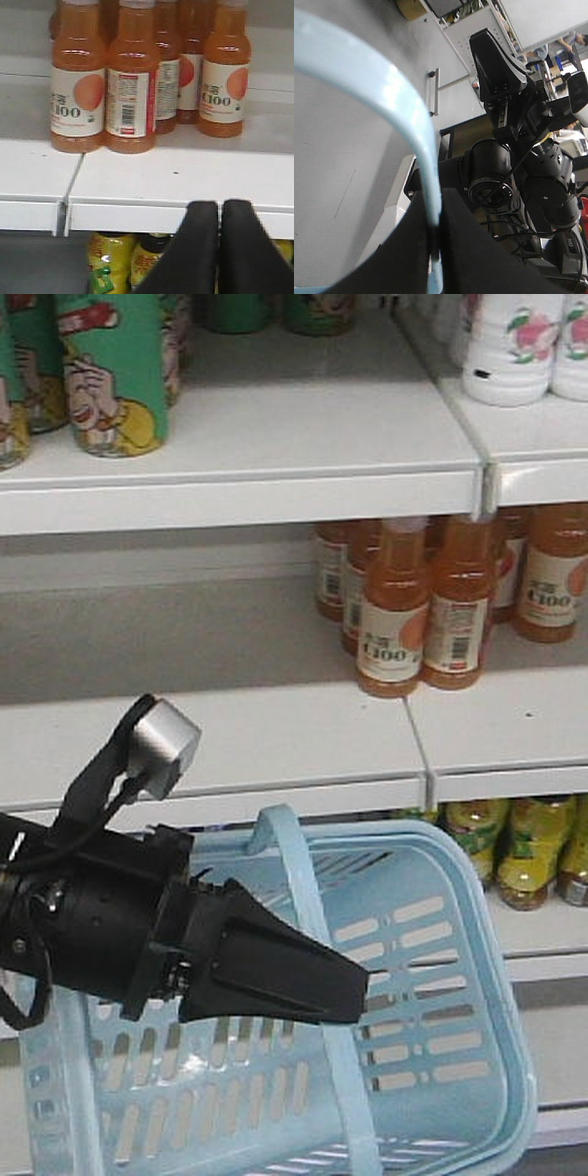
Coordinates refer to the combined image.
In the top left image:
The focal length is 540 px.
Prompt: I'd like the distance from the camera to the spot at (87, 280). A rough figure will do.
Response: 94 centimetres

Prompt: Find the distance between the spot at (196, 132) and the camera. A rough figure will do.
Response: 75 centimetres

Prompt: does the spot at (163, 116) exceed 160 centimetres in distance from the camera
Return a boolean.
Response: False

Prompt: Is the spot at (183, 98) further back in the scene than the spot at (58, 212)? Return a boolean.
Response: True

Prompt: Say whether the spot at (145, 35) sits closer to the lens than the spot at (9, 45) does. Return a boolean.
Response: True

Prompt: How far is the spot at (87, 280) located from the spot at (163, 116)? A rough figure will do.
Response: 36 centimetres

